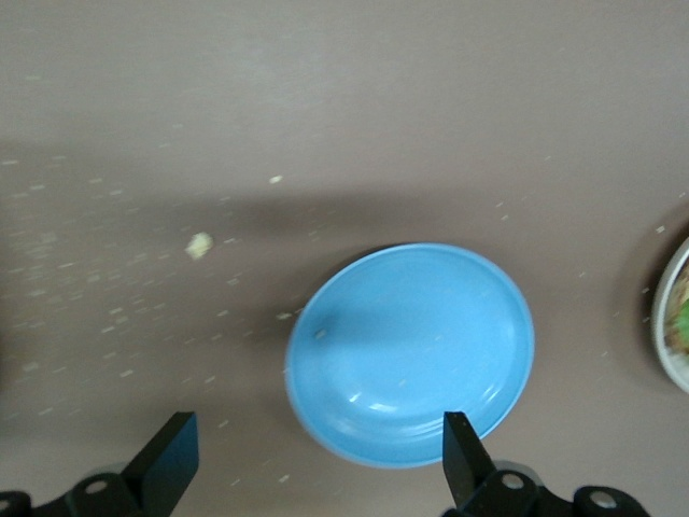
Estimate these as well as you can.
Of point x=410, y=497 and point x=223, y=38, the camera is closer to point x=223, y=38.
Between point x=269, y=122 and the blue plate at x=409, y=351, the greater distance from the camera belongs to the blue plate at x=409, y=351.
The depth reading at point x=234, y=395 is 13.7 inches.
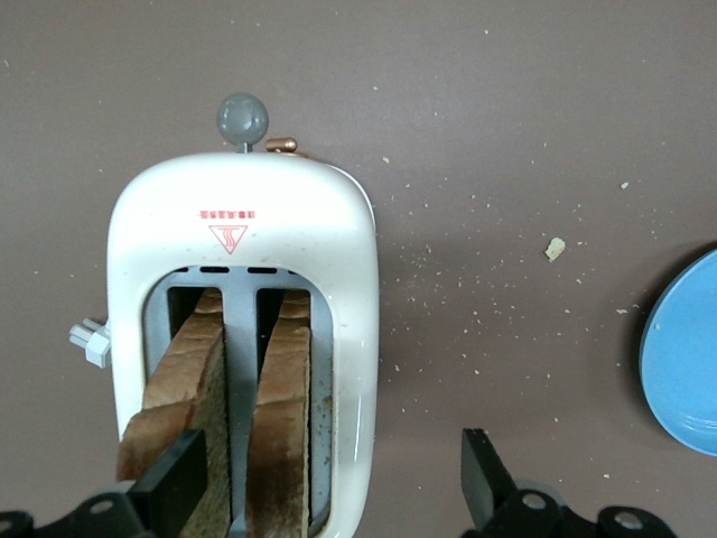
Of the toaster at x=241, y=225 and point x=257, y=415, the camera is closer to point x=257, y=415.
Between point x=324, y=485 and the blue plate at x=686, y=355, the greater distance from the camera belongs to the blue plate at x=686, y=355.
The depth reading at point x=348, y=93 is 13.2 inches.
